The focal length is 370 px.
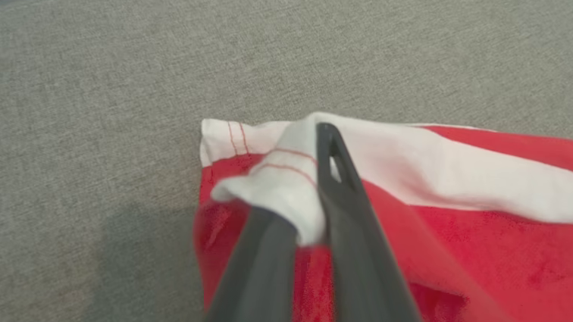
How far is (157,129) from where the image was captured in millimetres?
149

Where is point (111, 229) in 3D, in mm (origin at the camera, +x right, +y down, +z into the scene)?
(-62, 24, 136)

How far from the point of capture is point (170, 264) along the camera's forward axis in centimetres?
13.8

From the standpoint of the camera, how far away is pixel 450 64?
19.8 cm

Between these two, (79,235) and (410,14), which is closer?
(79,235)

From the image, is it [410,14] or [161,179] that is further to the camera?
[410,14]

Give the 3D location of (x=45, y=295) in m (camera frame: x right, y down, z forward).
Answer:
(-0.078, 0.044, 0.127)

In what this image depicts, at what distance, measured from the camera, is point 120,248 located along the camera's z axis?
0.136 m

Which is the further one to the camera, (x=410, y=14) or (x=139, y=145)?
(x=410, y=14)

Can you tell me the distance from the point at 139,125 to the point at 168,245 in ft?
0.157

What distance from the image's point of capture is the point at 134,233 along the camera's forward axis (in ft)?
0.452

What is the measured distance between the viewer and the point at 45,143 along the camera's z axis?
0.454ft

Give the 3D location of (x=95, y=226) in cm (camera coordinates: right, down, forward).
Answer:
(-6.7, 2.3, 13.5)

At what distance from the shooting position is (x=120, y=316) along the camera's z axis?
13.2cm

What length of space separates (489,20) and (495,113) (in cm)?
6.2

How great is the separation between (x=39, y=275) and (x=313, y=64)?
0.133 meters

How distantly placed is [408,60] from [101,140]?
148 mm

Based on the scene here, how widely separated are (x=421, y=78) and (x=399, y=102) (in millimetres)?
23

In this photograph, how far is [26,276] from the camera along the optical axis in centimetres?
12.7

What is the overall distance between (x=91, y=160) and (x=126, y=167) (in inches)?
0.51

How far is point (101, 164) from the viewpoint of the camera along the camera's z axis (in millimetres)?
141
